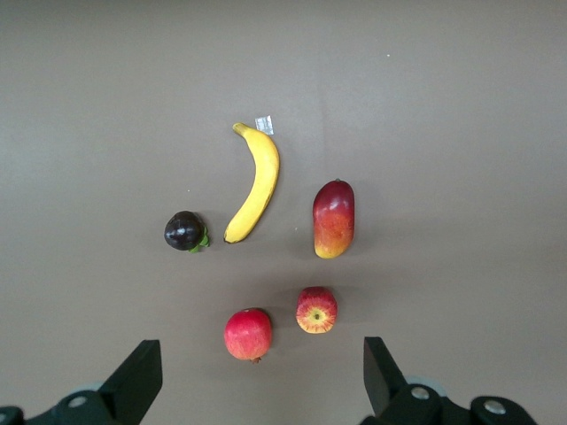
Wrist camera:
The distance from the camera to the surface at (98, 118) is 56.1 centimetres.
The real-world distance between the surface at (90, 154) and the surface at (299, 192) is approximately 35.5 centimetres.
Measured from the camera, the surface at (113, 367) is 62.9 centimetres away.
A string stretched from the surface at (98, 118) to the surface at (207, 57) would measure 20.7 centimetres.
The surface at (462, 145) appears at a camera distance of 52.3 centimetres.
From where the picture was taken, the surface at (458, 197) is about 53.5 centimetres away.
